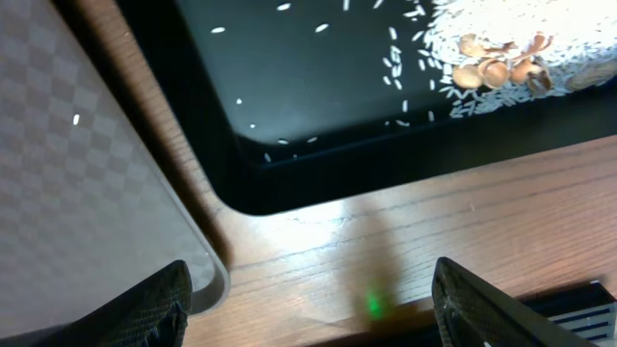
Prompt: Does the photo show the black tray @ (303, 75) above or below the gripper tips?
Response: In the photo, the black tray @ (303, 75) is above the gripper tips.

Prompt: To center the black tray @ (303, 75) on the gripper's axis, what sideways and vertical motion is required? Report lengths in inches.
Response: You'd move 0.1 in left and 1.9 in up.

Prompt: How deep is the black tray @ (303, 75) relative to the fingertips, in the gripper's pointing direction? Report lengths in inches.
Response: That'd be 4.5 in.

